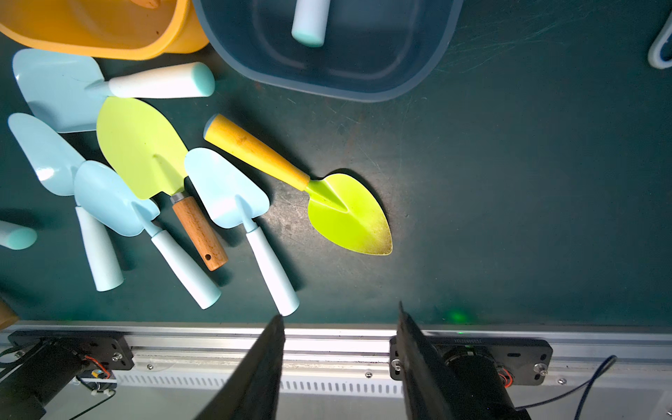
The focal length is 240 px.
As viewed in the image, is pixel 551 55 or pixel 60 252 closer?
pixel 551 55

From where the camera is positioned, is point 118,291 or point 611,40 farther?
point 118,291

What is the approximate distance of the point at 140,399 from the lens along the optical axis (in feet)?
1.38

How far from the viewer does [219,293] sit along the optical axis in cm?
30.0

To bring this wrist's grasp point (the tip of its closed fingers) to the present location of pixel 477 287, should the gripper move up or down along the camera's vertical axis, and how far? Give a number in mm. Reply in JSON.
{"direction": "down", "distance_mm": 50}

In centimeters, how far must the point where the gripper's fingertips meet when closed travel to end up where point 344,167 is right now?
17.1

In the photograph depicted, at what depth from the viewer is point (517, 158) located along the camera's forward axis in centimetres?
22.9

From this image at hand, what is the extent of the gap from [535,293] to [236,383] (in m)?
0.35

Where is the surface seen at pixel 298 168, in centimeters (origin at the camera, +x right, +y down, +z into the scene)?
(-3.8, -2.8, 24.1)

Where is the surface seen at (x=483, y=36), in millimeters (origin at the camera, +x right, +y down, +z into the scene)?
(123, -126, 197)

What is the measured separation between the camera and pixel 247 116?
0.770ft

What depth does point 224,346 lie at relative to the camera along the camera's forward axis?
352 millimetres

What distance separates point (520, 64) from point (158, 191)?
0.37 metres

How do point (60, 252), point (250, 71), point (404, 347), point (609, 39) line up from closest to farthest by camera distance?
point (404, 347) < point (250, 71) < point (609, 39) < point (60, 252)

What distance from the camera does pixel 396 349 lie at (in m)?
0.32

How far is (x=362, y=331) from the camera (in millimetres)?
322

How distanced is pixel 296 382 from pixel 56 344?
37.1 centimetres

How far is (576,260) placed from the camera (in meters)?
0.26

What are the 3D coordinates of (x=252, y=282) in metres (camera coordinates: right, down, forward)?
(-0.110, 0.103, 0.309)

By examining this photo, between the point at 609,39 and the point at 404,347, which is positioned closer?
the point at 404,347

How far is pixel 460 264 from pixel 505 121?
0.489 ft

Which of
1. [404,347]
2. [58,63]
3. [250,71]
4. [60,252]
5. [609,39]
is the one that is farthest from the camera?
[60,252]

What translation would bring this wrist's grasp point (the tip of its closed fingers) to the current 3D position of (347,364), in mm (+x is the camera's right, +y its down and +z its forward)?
(12, 175, 249)

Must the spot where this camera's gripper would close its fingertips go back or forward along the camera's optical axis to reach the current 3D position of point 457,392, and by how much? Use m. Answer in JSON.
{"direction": "back", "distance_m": 0.032}

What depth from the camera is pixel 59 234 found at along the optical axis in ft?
1.00

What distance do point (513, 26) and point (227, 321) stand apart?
17.59 inches

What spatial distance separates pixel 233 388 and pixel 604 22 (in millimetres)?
326
